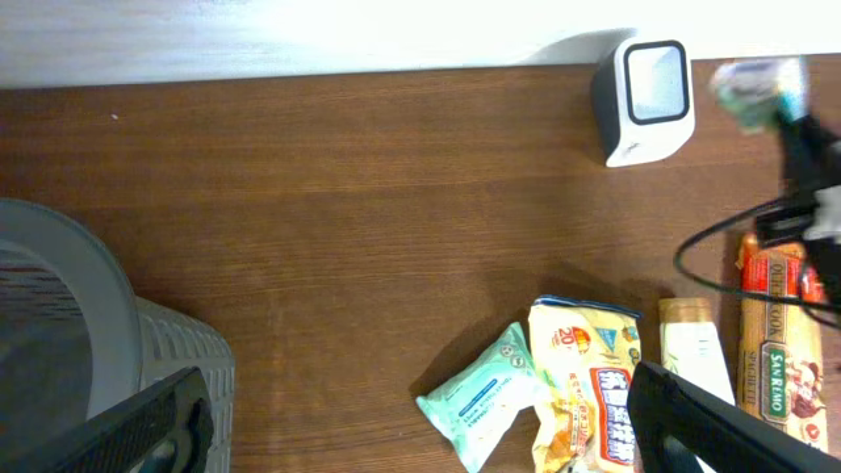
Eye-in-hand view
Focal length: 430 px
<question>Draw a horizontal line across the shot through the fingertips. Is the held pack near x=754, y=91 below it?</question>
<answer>no</answer>
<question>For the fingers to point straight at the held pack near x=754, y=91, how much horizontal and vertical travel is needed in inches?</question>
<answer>right by 10.3; up by 1.2</answer>
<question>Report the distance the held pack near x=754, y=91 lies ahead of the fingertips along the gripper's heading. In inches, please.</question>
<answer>11.1</answer>
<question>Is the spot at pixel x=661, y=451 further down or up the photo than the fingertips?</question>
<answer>down</answer>
